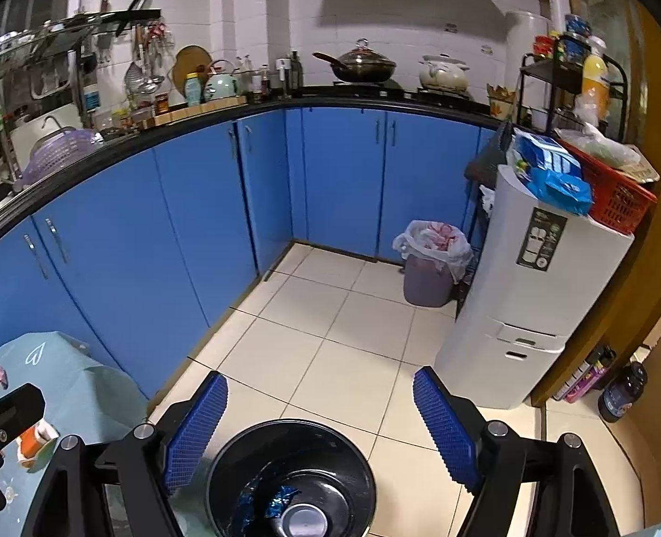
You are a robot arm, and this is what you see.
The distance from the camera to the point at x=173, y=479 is 55 mm.
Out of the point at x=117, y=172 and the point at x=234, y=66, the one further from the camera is the point at x=234, y=66.
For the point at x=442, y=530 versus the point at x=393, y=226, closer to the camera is the point at x=442, y=530.
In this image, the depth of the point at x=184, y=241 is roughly 828 mm.
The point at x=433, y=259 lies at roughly 1032 mm from the camera.
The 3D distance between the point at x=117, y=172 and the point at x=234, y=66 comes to 1047 mm.
